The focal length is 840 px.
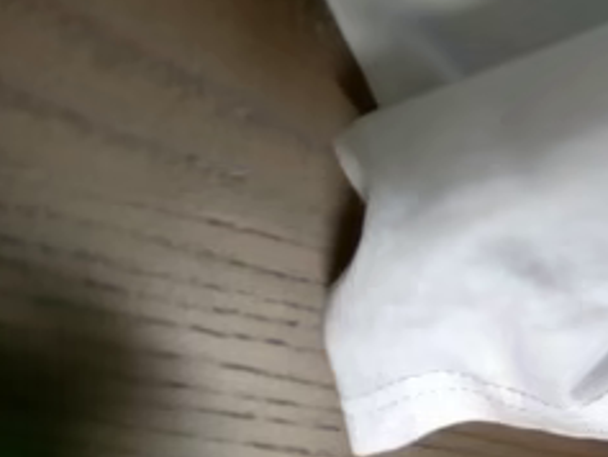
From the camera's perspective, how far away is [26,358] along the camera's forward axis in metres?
0.185

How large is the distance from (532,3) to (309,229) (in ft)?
0.208

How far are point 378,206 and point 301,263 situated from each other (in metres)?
0.028

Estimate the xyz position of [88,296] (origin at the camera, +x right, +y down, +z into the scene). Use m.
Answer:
(-0.042, 0.014, 0.181)

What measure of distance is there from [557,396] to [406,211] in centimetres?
4.9

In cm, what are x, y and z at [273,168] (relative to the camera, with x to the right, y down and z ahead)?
(-0.5, -1.2, 17.2)

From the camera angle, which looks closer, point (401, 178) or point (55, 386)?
point (401, 178)

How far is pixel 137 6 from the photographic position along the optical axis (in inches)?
6.37

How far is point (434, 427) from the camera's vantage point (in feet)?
0.604

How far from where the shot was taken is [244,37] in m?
0.164

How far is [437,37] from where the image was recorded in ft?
0.537

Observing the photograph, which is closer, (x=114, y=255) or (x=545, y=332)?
(x=545, y=332)

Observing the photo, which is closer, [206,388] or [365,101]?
[365,101]

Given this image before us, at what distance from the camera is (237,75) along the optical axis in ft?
0.545

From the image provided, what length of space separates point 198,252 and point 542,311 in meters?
0.070

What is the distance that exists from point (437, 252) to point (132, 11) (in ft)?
0.226

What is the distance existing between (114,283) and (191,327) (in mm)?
17

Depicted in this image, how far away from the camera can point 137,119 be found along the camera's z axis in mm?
169

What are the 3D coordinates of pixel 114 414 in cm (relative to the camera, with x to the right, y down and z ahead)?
(-3.9, 4.0, 19.0)

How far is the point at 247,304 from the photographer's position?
18.2cm

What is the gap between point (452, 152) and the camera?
0.522ft
